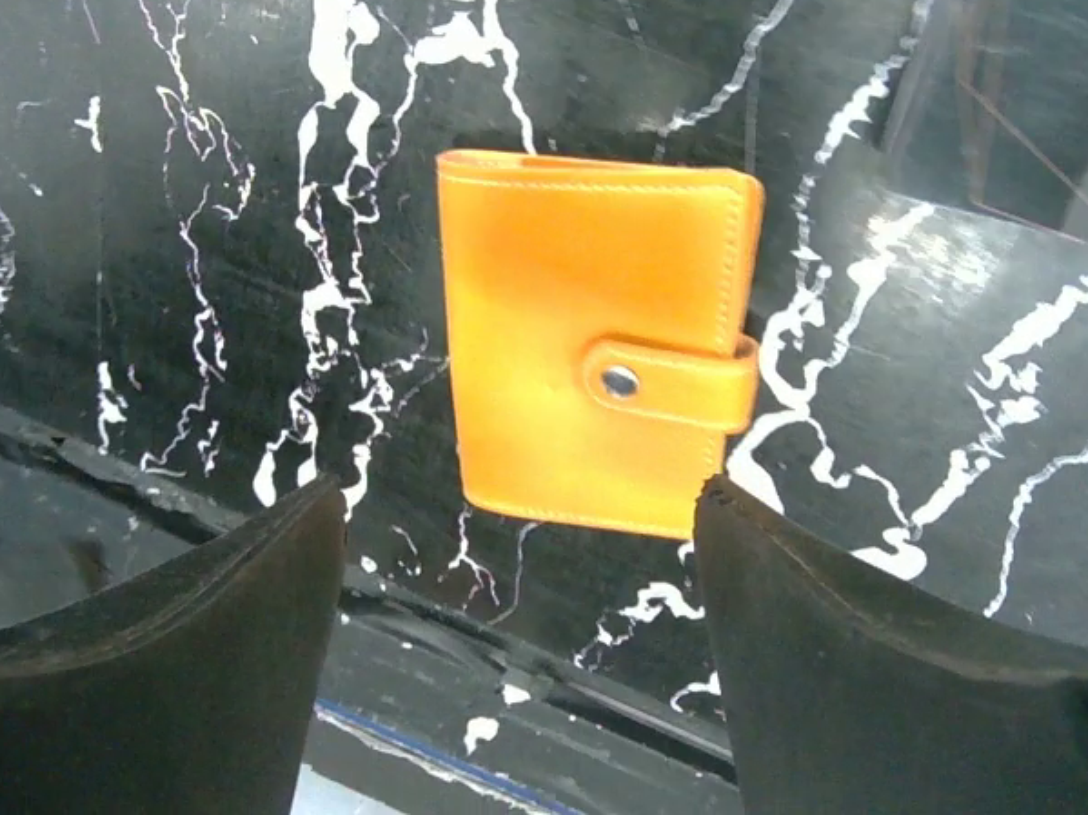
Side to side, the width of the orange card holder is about three inches.
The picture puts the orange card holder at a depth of seven inches.
